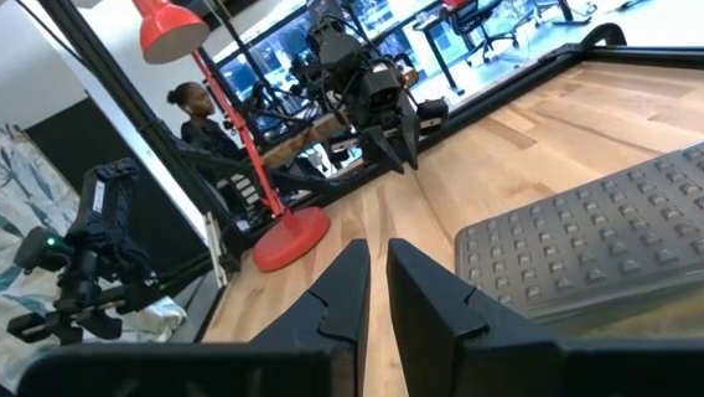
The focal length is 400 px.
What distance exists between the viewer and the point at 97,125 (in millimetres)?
3647

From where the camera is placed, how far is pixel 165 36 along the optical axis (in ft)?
2.25

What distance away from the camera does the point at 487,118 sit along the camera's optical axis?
720 mm

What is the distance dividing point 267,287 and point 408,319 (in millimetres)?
574

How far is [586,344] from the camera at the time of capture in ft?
0.12

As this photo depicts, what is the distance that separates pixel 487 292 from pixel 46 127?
4441 mm

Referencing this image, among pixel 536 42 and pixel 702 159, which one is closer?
pixel 702 159

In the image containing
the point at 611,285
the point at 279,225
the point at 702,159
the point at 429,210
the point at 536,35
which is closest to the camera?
the point at 611,285

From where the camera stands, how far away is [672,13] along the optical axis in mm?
2815

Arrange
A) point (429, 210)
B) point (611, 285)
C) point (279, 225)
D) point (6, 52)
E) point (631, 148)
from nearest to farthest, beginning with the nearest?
1. point (611, 285)
2. point (631, 148)
3. point (429, 210)
4. point (279, 225)
5. point (6, 52)

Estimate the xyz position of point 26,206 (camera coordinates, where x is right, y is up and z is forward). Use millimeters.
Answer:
(-2666, -66, 3235)

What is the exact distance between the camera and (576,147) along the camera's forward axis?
47.2 cm

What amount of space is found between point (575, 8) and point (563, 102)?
4275mm

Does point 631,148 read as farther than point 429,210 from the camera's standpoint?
No

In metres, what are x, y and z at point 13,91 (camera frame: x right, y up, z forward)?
(-2.916, 0.923, 3.385)

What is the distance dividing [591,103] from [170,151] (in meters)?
0.72

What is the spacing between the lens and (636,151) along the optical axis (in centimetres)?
40.2

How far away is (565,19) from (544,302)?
4652 millimetres

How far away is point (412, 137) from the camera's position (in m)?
0.56

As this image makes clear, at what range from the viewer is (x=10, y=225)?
3.06 metres

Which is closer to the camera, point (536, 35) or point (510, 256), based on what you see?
point (510, 256)

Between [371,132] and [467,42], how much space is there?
4134 millimetres

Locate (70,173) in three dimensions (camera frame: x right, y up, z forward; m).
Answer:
(-2.638, 0.238, 3.702)
